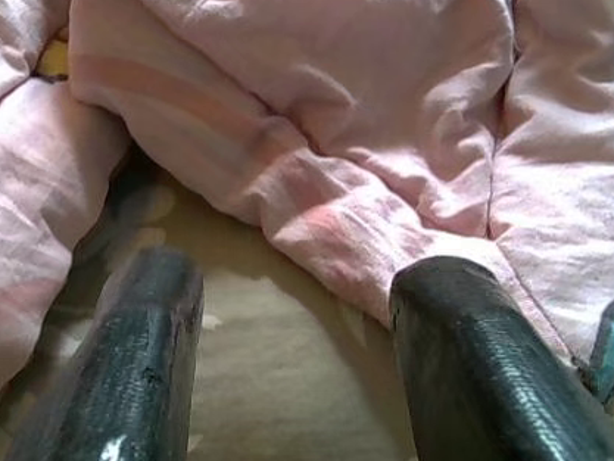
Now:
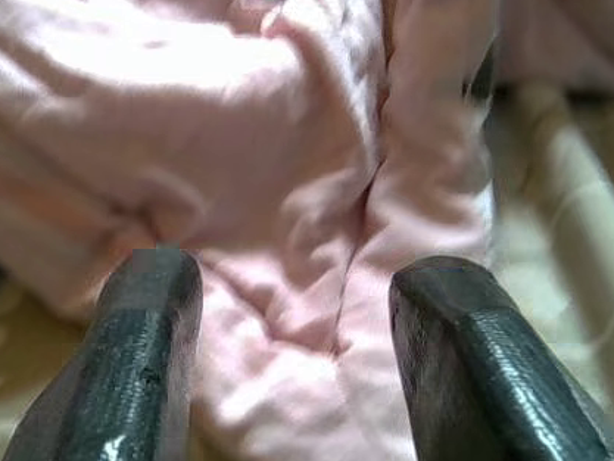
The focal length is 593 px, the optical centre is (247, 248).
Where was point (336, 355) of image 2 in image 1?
[491, 239]
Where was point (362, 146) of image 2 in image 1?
[504, 37]
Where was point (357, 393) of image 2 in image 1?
[520, 270]
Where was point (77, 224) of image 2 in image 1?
[234, 124]
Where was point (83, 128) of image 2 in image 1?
[240, 27]
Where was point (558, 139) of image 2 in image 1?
out of view
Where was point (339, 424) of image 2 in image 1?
hidden
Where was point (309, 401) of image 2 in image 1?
hidden
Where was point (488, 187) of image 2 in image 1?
out of view
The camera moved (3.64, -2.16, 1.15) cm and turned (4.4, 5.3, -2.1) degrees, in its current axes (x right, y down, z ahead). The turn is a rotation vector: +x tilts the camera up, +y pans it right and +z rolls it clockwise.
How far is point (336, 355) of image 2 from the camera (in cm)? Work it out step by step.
In image 1: (491, 239)
Lens distortion: small
Corrected for the turn = (491, 239) rotated by (-4.4, -5.3, 2.1) degrees = (429, 292)
Disparity in x = 429 - 336 = 93 px
Pixels from centre = 429 - 247 = 182 px
Depth = (focal length * move right - pixels from centre * move ahead) / disparity = (593 * 3.64 - 182 * 1.15) / 93 = (2158.52 - 209.3) / 93 = 1949.22 / 93 = 21.0 cm
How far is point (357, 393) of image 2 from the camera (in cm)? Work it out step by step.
In image 1: (520, 270)
Lens distortion: small
Corrected for the turn = (520, 270) rotated by (-4.4, -5.3, 2.1) degrees = (456, 323)
Disparity in x = 456 - 357 = 99 px
Pixels from centre = 456 - 247 = 209 px
Depth = (focal length * move right - pixels from centre * move ahead) / disparity = (593 * 3.64 - 209 * 1.15) / 99 = (2158.52 - 240.35) / 99 = 1918.17 / 99 = 19.4 cm
